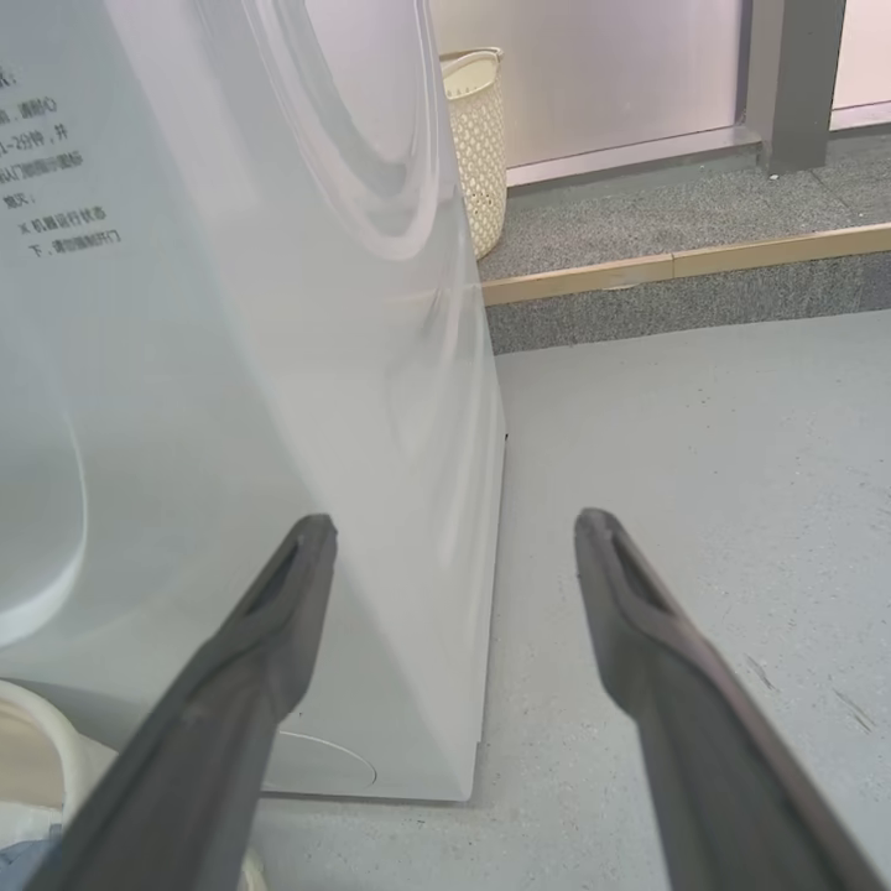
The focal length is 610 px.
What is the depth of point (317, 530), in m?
0.099
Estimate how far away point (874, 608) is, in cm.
50.8
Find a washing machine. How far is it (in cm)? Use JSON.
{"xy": [76, 292], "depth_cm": 18.3}
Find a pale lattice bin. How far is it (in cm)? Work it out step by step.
Pixel: (472, 66)
Edges: (470, 49), (495, 244)
Size in pixels = √((495 − 470)² + (244 − 49)²) = 197 px
Actual size ≈ 26.0 cm
Depth = focal length × actual size / size in pixels = 610 × 26.0 / 197 = 80.5 cm
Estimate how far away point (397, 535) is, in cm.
31.5
